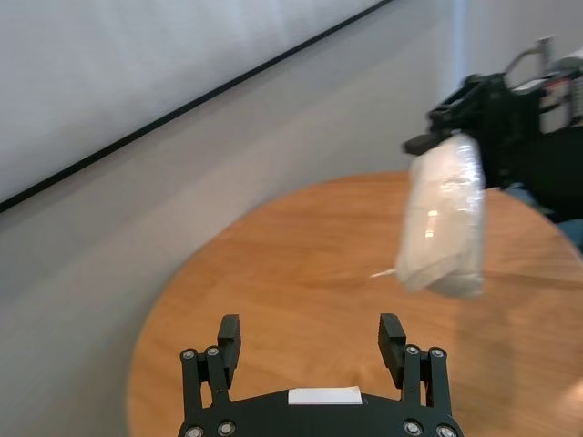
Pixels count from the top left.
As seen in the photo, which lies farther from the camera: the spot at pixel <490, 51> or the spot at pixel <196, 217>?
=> spot at pixel <490, 51>
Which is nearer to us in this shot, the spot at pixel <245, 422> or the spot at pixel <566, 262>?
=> spot at pixel <245, 422>
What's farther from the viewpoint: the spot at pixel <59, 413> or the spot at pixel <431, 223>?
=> spot at pixel <59, 413>
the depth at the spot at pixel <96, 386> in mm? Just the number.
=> 626
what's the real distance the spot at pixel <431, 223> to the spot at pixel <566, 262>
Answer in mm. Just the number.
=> 306
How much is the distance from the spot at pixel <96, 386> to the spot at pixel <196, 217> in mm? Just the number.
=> 347
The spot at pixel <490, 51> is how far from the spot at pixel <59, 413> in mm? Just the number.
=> 1425
